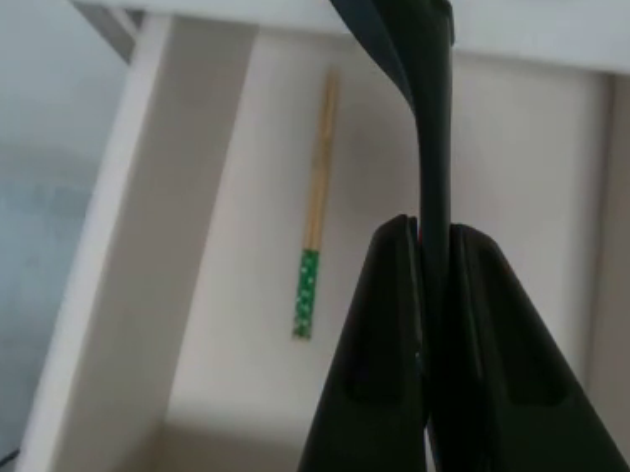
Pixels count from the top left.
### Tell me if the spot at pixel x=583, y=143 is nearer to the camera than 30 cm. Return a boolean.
false

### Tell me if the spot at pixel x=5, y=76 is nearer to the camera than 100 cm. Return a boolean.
true

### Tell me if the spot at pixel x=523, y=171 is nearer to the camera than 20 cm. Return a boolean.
false

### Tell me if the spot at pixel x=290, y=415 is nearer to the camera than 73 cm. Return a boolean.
true

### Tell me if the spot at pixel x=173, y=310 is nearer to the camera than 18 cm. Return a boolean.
false

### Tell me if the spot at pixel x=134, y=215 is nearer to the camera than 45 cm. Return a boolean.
true

